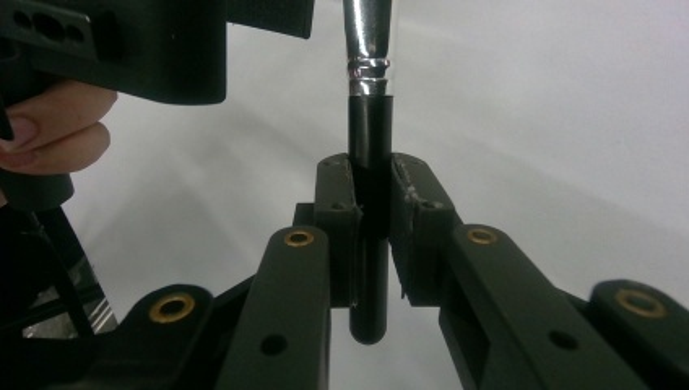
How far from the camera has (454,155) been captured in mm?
169

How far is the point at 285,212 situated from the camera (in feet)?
0.65

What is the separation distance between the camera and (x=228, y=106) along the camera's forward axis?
0.26 m

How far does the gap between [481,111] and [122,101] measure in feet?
1.08

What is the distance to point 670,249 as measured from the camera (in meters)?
0.12

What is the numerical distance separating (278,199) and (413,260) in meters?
0.14

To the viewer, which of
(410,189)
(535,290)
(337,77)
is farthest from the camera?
(337,77)

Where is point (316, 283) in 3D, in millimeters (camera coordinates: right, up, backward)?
(-5, -15, -60)

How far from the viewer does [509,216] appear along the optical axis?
0.483ft

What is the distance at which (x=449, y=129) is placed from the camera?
0.18 m

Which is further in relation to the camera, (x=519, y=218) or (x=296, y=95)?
(x=296, y=95)

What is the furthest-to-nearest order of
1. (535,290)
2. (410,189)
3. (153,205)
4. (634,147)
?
(153,205), (634,147), (410,189), (535,290)

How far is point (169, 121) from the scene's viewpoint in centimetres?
28.8

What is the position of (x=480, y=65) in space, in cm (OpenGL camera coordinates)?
(7.1, 6.7, -18.4)

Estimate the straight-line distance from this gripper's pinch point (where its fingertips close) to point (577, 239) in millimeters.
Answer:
83

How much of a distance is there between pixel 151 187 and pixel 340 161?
0.730 feet

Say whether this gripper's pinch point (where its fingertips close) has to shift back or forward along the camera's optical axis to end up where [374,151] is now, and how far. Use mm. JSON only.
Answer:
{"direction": "back", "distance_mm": 29}

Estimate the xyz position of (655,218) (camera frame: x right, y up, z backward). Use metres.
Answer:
(0.112, -0.009, -0.126)

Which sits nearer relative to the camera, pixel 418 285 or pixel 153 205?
pixel 418 285

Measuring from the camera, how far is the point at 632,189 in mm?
132

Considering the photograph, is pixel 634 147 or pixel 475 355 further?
pixel 634 147

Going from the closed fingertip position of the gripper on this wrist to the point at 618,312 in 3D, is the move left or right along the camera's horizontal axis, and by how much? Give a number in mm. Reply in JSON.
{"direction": "right", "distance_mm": 35}

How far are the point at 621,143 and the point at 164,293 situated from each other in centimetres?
16.7

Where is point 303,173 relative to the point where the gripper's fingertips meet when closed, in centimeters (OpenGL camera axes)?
(-3.2, 1.9, -9.3)

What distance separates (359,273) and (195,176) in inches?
7.43

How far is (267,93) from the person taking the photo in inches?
9.77
